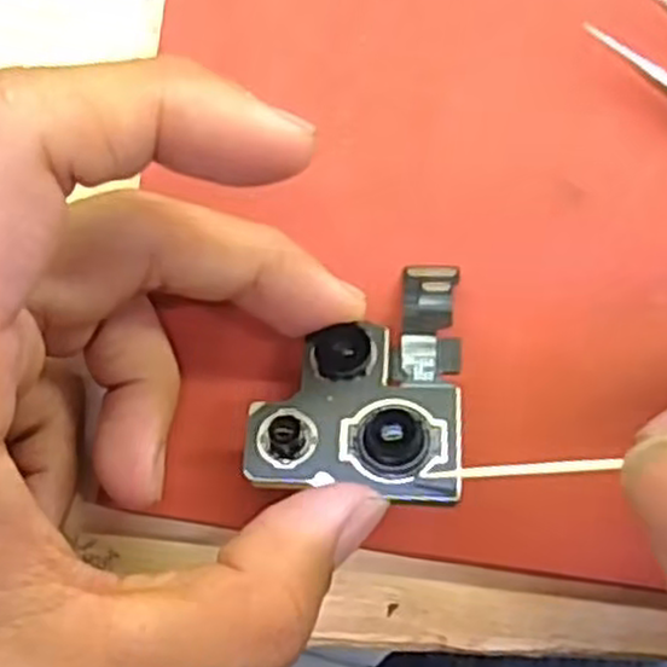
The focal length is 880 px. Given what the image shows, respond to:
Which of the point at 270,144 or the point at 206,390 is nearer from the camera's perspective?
the point at 270,144

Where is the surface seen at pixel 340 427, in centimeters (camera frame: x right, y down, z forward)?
(0.1, 1.8, 16.6)

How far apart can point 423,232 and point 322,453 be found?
5.4 cm

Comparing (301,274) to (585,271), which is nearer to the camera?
(301,274)

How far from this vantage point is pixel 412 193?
7.47 inches

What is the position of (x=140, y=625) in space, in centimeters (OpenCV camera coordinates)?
(-2.9, 4.4, 12.7)

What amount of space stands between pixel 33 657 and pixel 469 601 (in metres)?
0.104

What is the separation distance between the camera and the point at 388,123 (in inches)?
7.45

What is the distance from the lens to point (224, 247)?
6.18 inches

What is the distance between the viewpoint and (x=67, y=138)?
0.111m

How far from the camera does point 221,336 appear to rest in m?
0.183

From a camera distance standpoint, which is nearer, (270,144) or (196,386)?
(270,144)

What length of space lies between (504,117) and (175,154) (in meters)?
0.089

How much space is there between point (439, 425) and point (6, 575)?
8.2cm

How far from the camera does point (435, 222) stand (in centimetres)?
19.0

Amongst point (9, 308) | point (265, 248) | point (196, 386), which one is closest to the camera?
point (9, 308)

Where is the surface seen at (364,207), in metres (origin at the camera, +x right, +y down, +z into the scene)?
(0.005, -0.026, 0.188)

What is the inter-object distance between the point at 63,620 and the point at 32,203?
0.199ft

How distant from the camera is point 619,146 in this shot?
0.194 meters

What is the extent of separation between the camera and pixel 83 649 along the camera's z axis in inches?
4.84

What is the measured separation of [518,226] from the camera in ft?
0.630

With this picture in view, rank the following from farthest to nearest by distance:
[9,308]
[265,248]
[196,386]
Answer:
[196,386], [265,248], [9,308]

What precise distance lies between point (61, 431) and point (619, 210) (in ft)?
0.402
